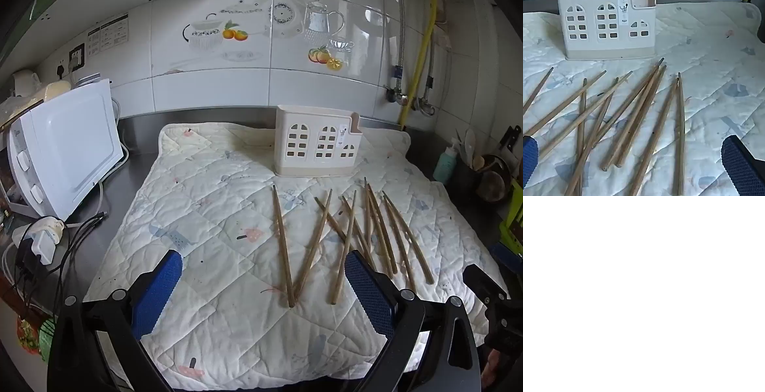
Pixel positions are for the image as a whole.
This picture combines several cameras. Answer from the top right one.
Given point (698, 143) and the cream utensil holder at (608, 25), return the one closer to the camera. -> point (698, 143)
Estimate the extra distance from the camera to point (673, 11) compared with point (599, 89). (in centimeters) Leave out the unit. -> 17
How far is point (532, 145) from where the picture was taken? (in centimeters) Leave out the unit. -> 10
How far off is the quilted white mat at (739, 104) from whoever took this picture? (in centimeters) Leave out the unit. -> 33
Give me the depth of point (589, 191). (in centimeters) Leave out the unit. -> 22
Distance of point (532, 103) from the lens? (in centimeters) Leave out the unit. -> 34
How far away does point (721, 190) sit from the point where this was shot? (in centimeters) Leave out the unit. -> 22
